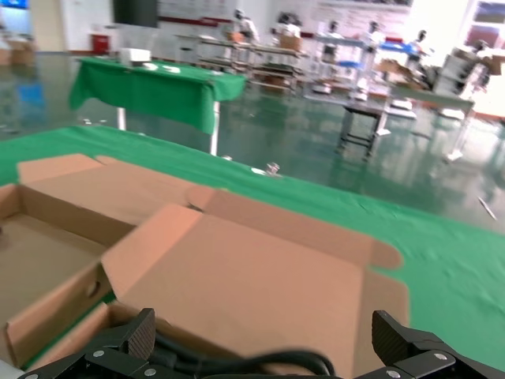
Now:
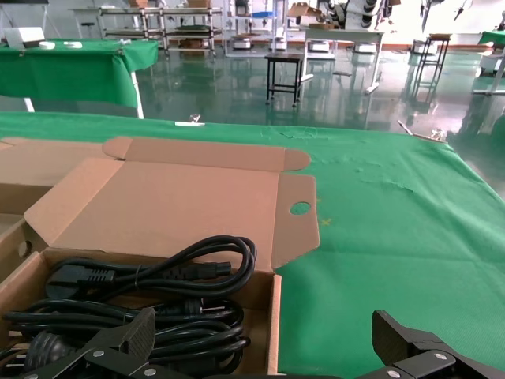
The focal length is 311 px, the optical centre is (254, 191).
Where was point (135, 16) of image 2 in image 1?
[228, 48]
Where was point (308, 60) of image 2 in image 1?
[387, 115]
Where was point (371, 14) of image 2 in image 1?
[465, 81]
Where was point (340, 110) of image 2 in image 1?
[410, 171]
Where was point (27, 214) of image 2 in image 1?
[104, 257]
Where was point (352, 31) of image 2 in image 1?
[441, 96]
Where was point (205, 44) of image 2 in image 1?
[286, 83]
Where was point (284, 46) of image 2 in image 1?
[364, 96]
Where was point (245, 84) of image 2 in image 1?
[317, 126]
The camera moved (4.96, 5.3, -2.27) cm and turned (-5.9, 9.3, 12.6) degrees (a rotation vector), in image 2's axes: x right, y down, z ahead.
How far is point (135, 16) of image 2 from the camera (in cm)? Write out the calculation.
Same point in image 1: (228, 48)
Lens distortion: small
With the camera's turn undone = (228, 48) rotated by (5.9, -9.3, -12.6) degrees = (136, 17)
Disparity in x = 136 - 135 = 1 px, too small to triangulate
Depth by eye ~ 539.9 cm
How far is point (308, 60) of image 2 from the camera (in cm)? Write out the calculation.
Same point in image 1: (387, 115)
Lens distortion: small
With the camera's turn undone = (387, 115) rotated by (5.9, -9.3, -12.6) degrees = (312, 63)
Disparity in x = 312 - 308 = 4 px, too small to triangulate
Depth by eye ~ 458.0 cm
